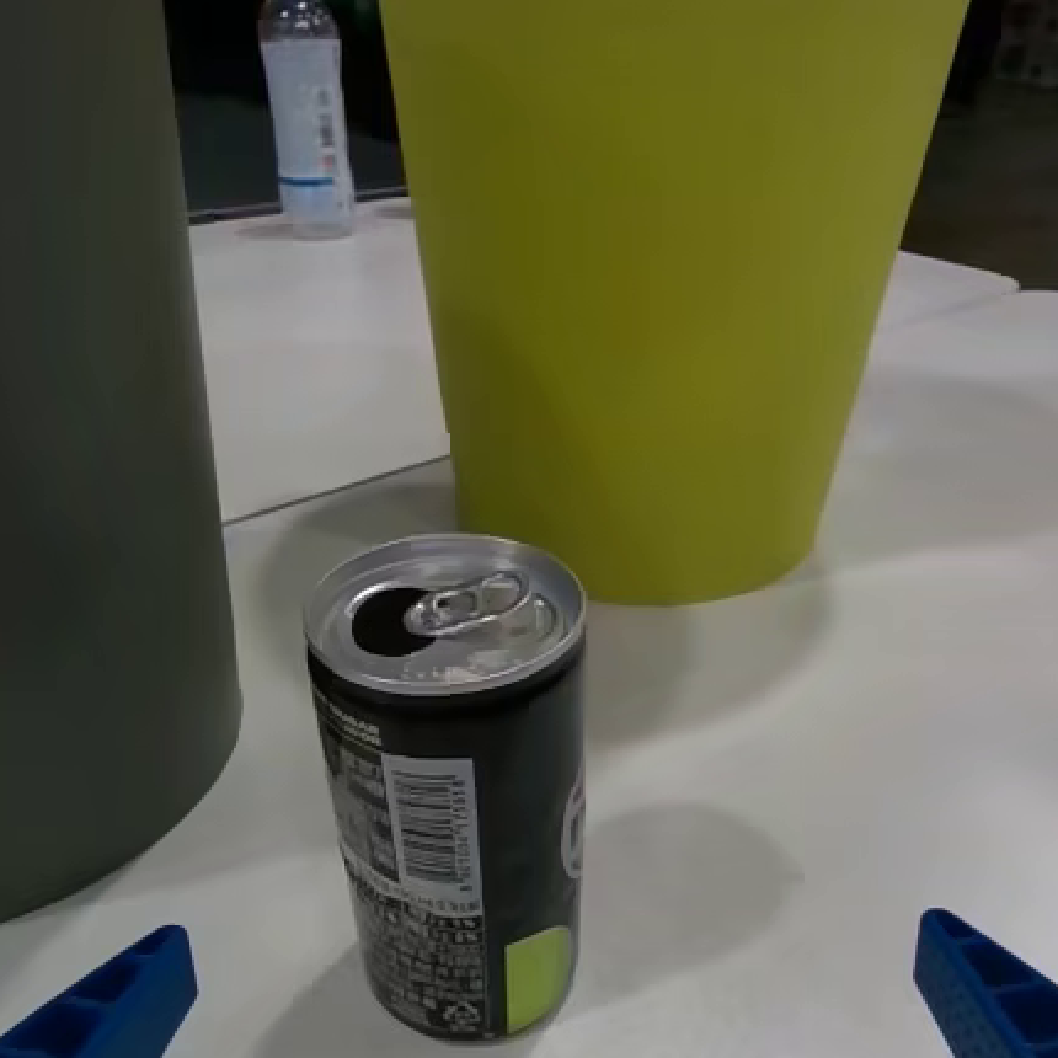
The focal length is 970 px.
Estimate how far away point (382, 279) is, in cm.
75.6
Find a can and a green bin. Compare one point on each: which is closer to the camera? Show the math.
Can: pixel (449, 815), depth ≈ 17.6 cm
Green bin: pixel (670, 205), depth ≈ 27.7 cm
Compare the depths: 17.6 < 27.7
Answer: can
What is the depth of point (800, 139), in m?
0.269
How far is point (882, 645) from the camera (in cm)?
35.2
